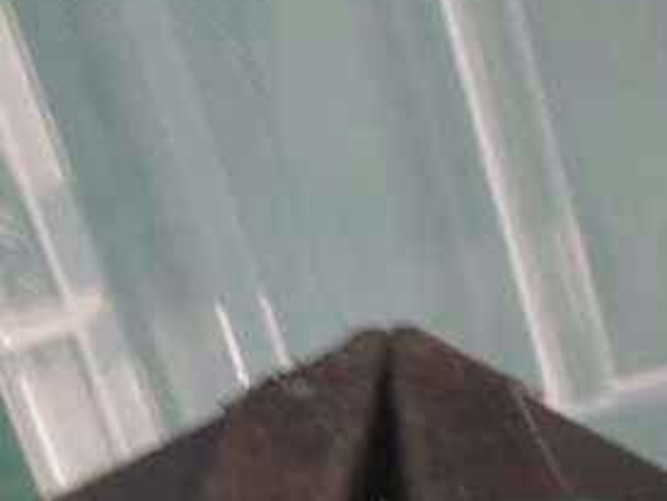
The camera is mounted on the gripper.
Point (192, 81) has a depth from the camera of 21 cm.
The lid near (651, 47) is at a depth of 21 cm.
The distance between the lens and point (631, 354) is 22 cm.
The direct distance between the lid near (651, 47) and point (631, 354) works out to 4 cm.
